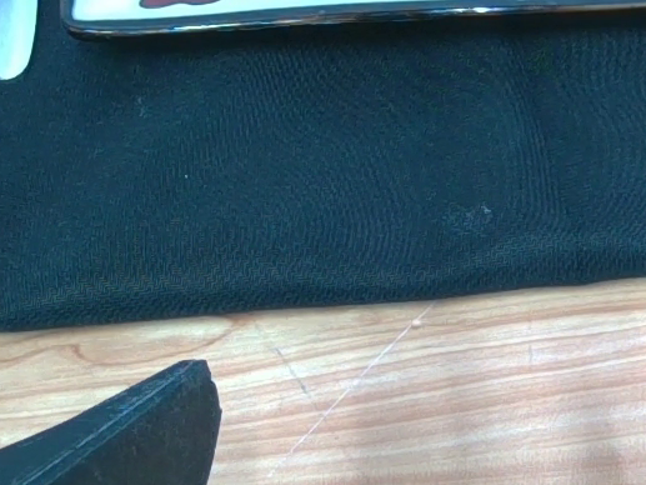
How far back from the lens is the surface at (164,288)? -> around 23.0cm
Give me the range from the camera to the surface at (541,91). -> around 24.4cm
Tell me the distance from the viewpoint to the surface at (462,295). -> around 22.4cm
